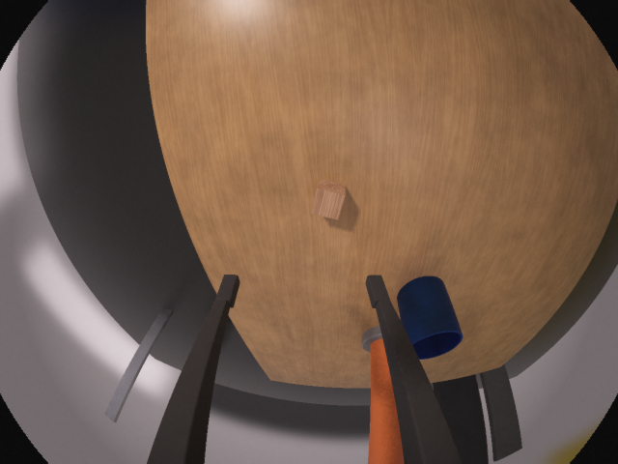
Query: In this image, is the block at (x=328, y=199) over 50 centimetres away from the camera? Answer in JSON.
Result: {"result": false}
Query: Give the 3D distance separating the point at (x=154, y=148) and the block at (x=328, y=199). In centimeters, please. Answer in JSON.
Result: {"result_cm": 121.2}
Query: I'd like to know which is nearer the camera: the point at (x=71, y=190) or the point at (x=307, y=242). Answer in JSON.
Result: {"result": "point at (x=307, y=242)"}
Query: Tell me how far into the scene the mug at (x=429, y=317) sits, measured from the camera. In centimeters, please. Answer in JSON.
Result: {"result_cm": 22.9}
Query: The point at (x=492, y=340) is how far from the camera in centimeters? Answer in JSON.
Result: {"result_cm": 38.4}
